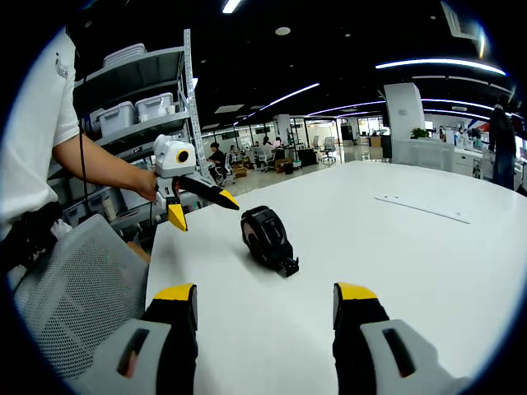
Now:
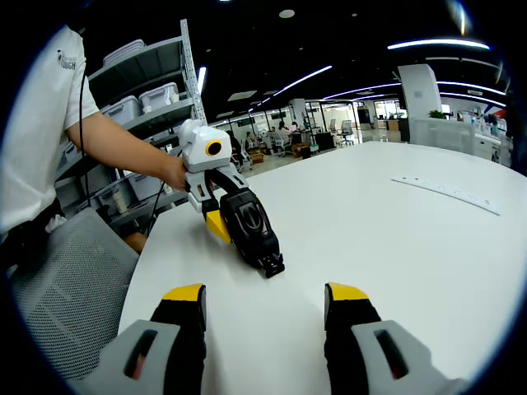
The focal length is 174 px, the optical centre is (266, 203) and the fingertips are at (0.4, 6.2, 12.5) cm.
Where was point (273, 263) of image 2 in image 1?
[290, 265]
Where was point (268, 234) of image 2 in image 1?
[284, 242]
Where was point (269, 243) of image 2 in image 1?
[286, 250]
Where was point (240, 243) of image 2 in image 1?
[264, 250]
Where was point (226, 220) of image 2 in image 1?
[252, 231]
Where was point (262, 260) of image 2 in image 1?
[280, 263]
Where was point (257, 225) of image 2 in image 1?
[280, 235]
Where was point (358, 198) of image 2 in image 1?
[347, 215]
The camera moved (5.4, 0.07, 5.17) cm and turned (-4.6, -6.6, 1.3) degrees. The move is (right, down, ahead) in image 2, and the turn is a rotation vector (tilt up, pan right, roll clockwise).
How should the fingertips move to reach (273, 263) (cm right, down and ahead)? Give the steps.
Same point in image 1: (290, 265)
Lens distortion: small
With the camera's turn undone = (290, 265) rotated by (4.6, 6.6, -1.3) degrees = (311, 250)
Shift in x = 311 − 273 = 38 px
Pixels from centre = 311 − 266 = 45 px
Depth = (focal length × move right − pixels from centre × move ahead) / shift = (174 × 5.4 − 45 × 5.17) / 38 = (939.6 − 232.65) / 38 = 706.95 / 38 = 18.6 cm
Right of the camera ≈ 0.7 cm
Down from the camera ≈ 6.7 cm
Offset = (right, down, depth) − fingertips = (0.7, 6.7, 18.6) − (0.4, 6.2, 12.5) = (0.3, 0.5, 6.1) cm
Between the fingers? no
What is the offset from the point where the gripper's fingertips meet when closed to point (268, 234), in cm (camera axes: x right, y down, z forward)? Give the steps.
Same point in image 1: (284, 242)
Lens distortion: small
With the camera's turn undone = (284, 242) rotated by (4.6, 6.6, -1.3) degrees = (305, 227)
Shift in x = 305 − 268 = 37 px
Pixels from centre = 305 − 266 = 39 px
Depth = (focal length × move right − pixels from centre × move ahead) / shift = (174 × 5.4 − 39 × 5.17) / 37 = (939.6 − 201.63) / 37 = 737.97 / 37 = 19.9 cm
Right of the camera = (x − centre x) × depth / focal length = (268 − 266) × 19.9 / 174 = 0.2 cm
Down from the camera = (y − centre y) × depth / focal length = (234 − 203) × 19.9 / 174 = 3.5 cm
Offset = (right, down, depth) − fingertips = (0.2, 3.5, 19.9) − (0.4, 6.2, 12.5) = (-0.2, -2.7, 7.4) cm
Between the fingers? no
